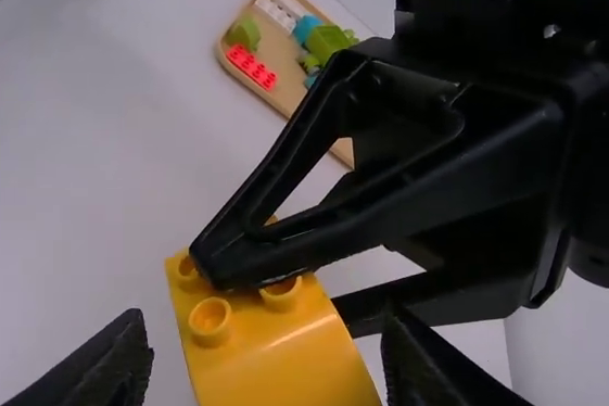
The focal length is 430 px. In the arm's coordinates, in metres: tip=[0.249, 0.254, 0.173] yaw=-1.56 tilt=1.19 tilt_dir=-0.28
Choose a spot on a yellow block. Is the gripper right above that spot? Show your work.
Yellow block: pixel (283, 377)
Where the gripper would land: (266, 331)
Offset right in the image: about -0.003 m
Offset up in the image: about -0.012 m
Image right, in the arm's axes = (cos(yaw), sin(yaw)) = (cos(-1.56), sin(-1.56)) = (0.011, -1.000)
Image up, in the arm's axes = (-sin(yaw), cos(yaw)) = (1.000, 0.011)
Move = offset right * image right + offset up * image up = -0.003 * (0.011, -1.000) + (-0.012) * (1.000, 0.011) = (-0.012, 0.003) m
New position = tip + move = (0.249, 0.254) + (-0.012, 0.003) = (0.237, 0.257) m
Length of the move = sqrt((-0.012)^2 + 0.003^2) = 0.012 m
Lined up (within 0.02 m)? 0.012 < 0.02, so yes
